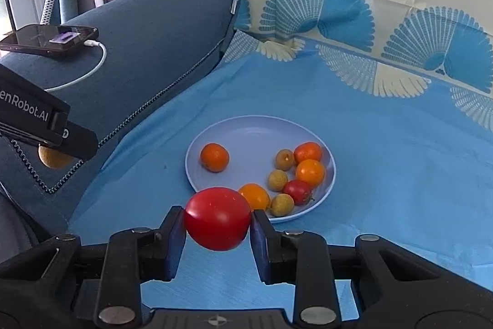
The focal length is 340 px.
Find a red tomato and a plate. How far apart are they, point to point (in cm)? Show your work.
Red tomato: pixel (218, 214), depth ≈ 12.8 cm
Plate: pixel (253, 140), depth ≈ 48.7 cm
Offset across the image ≈ 5.6 cm
Depth offset = 48.7 − 12.8 = 35.9 cm
Straight-line distance = √(offset across the image² + depth offset²) = √(5.6² + 35.9²) = 36.3 cm
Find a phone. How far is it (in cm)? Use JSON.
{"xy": [48, 40], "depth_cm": 40.8}
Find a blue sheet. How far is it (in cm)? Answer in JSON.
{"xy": [489, 205], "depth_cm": 36.4}
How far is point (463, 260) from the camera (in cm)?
30.9
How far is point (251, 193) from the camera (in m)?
0.380
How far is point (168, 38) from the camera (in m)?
0.547
